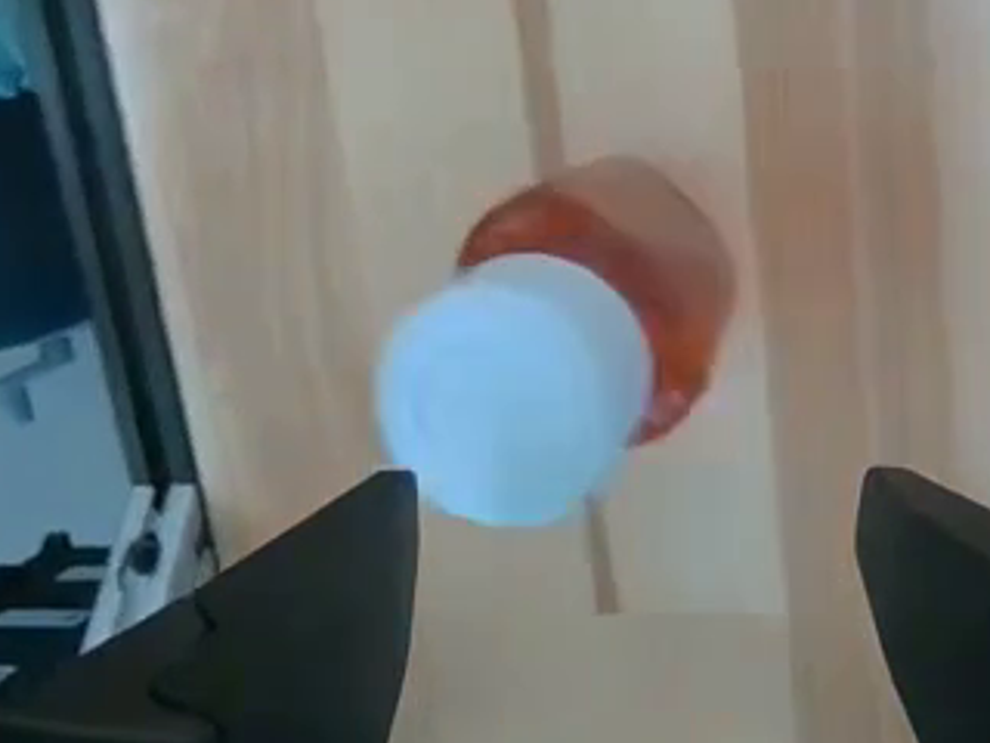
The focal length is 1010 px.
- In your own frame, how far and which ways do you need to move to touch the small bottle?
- 10 mm left, then 8 mm up, then 18 mm forward
